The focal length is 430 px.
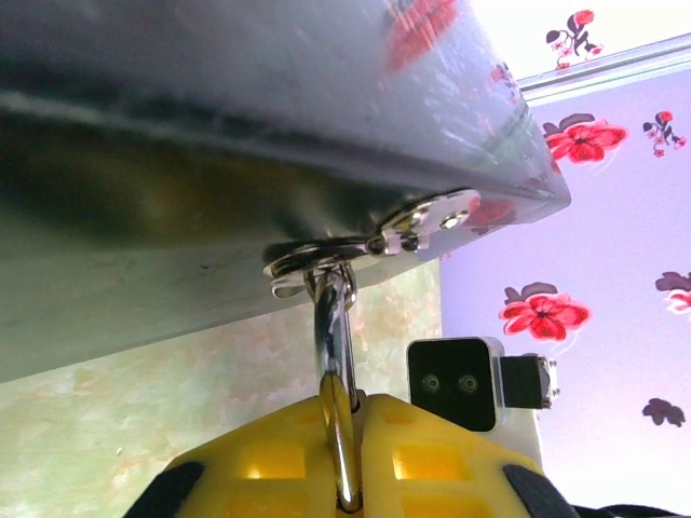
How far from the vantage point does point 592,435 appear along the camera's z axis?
1.830 feet

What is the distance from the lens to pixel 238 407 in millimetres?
220

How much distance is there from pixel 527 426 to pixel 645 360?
0.478 metres

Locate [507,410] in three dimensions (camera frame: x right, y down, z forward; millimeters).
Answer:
(75, 70, 195)

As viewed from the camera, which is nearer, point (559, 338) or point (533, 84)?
point (559, 338)

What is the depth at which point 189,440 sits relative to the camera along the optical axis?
19.0cm

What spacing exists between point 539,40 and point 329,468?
27.70 inches

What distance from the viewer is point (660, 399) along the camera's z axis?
536 mm

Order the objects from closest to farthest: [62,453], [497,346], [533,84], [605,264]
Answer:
[62,453]
[497,346]
[605,264]
[533,84]

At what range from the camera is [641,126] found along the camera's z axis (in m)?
0.620

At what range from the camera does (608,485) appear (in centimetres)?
53.8

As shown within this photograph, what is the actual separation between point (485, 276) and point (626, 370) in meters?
0.224

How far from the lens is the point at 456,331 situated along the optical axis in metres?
0.667

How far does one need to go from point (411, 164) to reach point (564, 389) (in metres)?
0.631

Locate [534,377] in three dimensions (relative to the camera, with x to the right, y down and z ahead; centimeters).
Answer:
(8.5, 5.3, 19.0)

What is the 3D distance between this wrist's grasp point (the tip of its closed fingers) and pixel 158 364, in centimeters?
11.8

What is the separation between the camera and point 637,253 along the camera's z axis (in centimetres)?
58.6

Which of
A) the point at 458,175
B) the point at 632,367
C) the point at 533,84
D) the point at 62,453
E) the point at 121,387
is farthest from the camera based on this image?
the point at 533,84

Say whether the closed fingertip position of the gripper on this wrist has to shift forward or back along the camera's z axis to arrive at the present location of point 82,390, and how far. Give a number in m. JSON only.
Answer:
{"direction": "forward", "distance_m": 0.055}

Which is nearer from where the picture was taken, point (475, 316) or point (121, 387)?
point (121, 387)

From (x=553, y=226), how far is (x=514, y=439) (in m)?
0.527

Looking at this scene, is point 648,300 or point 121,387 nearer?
point 121,387

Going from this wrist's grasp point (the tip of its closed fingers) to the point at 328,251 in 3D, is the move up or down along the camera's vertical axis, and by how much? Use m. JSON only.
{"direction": "up", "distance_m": 0.031}

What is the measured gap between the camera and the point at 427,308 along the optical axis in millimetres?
555

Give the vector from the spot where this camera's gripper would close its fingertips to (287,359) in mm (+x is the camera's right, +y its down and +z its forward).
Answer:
(-37, 33, 169)

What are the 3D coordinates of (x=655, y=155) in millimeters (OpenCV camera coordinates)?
(446, -148, 604)

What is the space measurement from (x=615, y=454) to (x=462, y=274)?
313 millimetres
